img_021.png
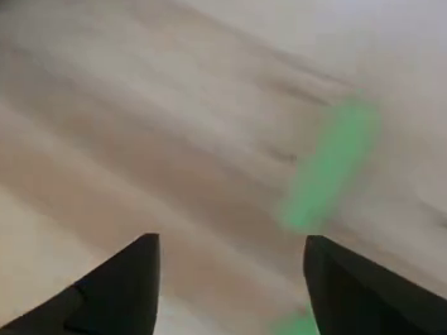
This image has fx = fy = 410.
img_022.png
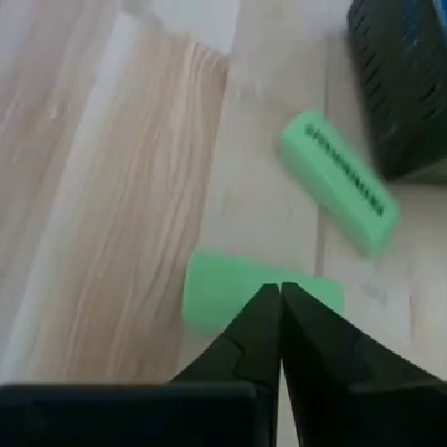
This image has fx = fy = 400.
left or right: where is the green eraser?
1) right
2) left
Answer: 1
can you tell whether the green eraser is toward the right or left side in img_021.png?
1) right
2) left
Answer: 1
